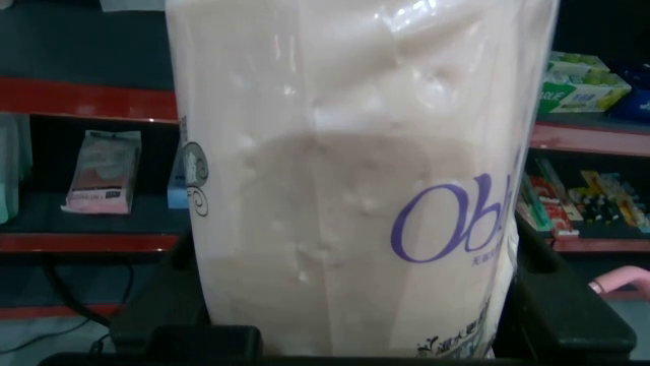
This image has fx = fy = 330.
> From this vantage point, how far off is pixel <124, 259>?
1.028 m
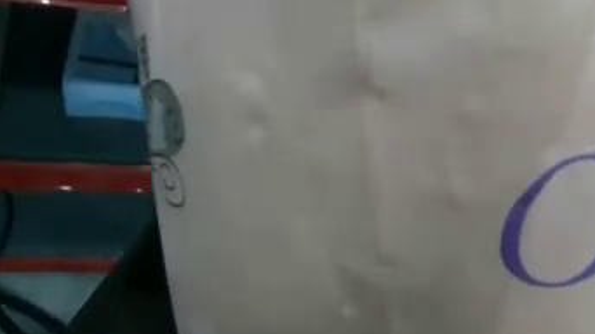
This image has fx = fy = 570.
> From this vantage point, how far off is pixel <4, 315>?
1.122 m
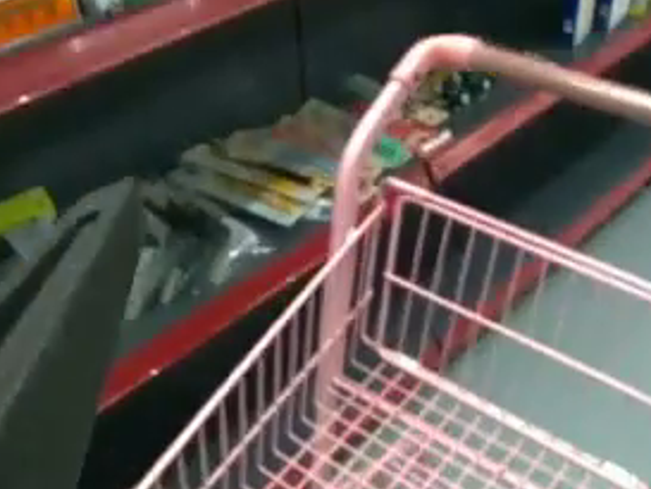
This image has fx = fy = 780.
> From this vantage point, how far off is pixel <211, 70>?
1.256 m
